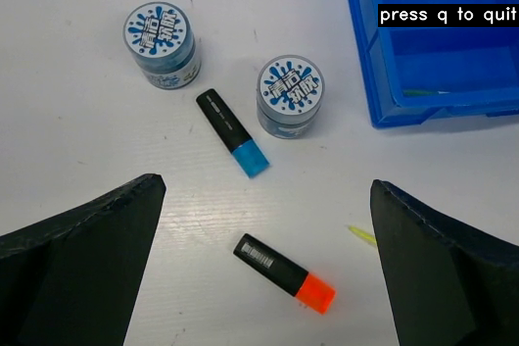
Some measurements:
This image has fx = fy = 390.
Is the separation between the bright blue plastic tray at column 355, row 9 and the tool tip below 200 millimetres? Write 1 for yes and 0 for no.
0

